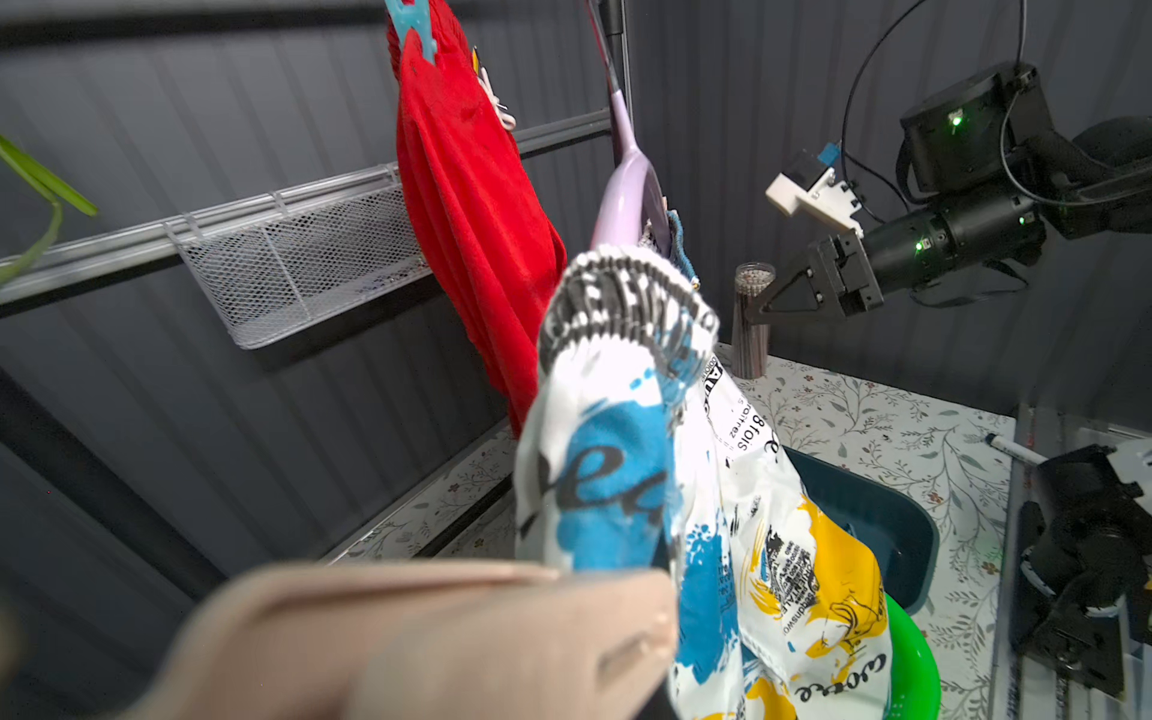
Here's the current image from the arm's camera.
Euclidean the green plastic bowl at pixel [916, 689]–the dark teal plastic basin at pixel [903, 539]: 8.5 inches
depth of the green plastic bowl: 12.3 inches
